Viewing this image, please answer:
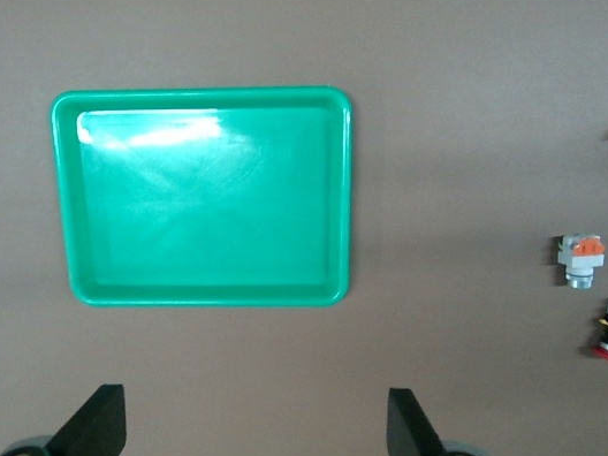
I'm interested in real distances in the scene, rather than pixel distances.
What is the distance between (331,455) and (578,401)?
1.118 feet

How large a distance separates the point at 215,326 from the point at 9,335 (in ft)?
0.898

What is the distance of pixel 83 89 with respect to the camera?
1.668ft

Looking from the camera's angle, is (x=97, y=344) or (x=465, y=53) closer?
(x=465, y=53)

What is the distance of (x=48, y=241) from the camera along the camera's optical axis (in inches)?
21.26

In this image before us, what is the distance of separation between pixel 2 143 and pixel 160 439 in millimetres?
432

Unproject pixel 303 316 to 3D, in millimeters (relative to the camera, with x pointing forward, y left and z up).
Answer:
(566, 1, -113)

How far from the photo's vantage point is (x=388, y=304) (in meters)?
0.567

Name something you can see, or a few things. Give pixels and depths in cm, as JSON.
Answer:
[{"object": "green tray", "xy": [203, 194], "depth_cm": 53.3}]

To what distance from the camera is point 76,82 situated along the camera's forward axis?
1.663ft

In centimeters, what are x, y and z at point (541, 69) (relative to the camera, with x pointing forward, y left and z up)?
(51.8, -26.8, 17.8)

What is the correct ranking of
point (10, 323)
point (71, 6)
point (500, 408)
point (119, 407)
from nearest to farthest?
point (119, 407) < point (71, 6) < point (10, 323) < point (500, 408)

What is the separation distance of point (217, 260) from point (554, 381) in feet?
1.547

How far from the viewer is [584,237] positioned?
53.2 centimetres

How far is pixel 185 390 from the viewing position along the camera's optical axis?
1.910 ft

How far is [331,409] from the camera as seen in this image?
59.3 centimetres

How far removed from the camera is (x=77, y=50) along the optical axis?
1.641 ft

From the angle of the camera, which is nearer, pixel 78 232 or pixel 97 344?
pixel 78 232
